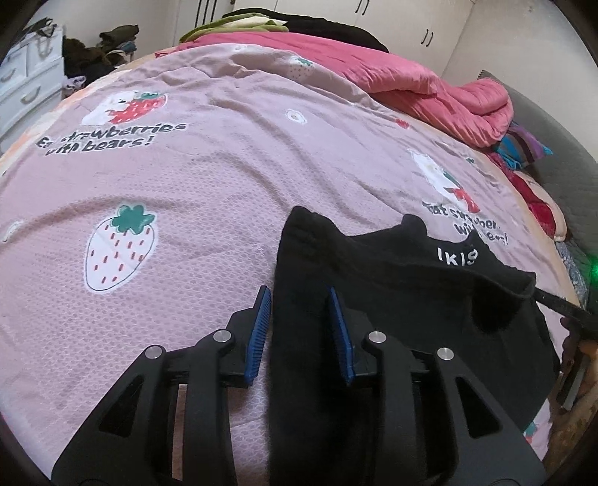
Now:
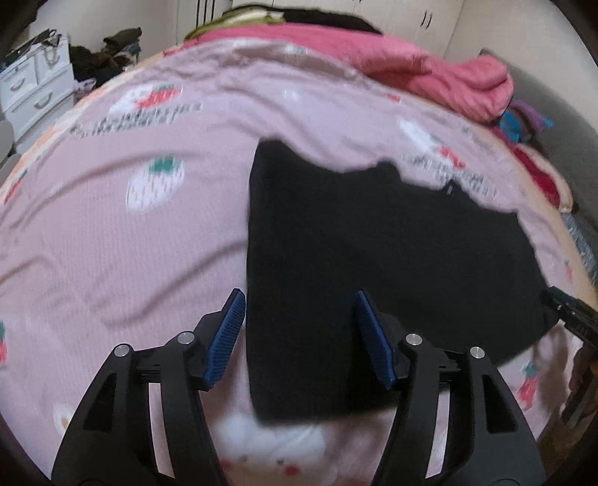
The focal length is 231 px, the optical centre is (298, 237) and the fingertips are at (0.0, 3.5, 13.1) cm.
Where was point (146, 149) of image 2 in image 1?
[113, 182]
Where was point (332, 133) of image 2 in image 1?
[347, 172]
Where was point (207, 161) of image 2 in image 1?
[189, 214]
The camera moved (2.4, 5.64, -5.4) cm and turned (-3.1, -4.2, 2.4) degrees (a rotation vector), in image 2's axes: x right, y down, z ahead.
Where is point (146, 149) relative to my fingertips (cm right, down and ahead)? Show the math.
Match in image 1: (113, 182)
Lens distortion: too large to triangulate
Estimated depth ≈ 21.6 cm
Right of the camera ≈ -18.1 cm
Down from the camera ≈ -10.5 cm
From the fingertips = (right, down, depth) − fingertips = (-18.1, -10.5, 21.6) − (0.0, 3.5, 13.1) = (-18.1, -14.0, 8.5) cm
Is that point where the fingertips would close? no
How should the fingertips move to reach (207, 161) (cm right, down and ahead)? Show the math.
Match in image 1: (189, 214)
Lens distortion: too large to triangulate
Estimated depth ≈ 21.9 cm
Right of the camera ≈ -9.6 cm
Down from the camera ≈ -8.0 cm
From the fingertips = (right, down, depth) − fingertips = (-9.6, -8.0, 21.9) − (0.0, 3.5, 13.1) = (-9.6, -11.5, 8.8) cm
Is that point where the fingertips would close? no
